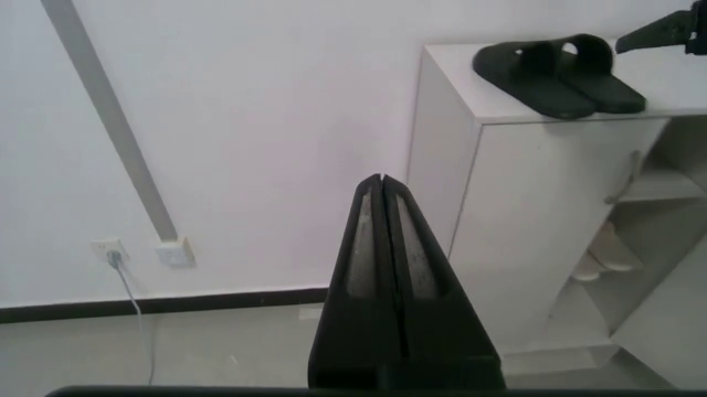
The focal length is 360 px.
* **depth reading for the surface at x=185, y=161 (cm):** 78.3
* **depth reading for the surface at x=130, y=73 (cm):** 65.9
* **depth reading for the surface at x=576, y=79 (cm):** 48.1
